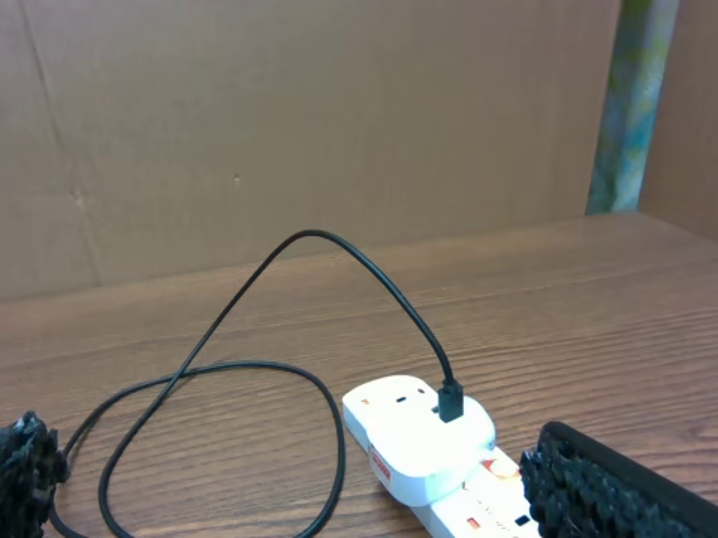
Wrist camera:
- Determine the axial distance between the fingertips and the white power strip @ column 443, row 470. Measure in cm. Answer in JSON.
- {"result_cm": 11.5}
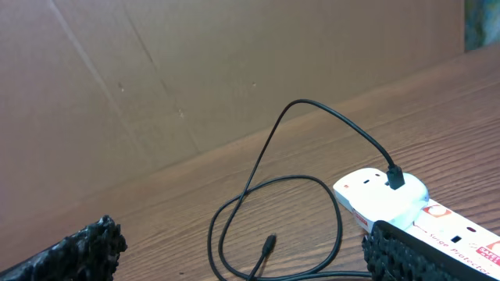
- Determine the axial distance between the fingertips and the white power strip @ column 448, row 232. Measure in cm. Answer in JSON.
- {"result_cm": 9.5}
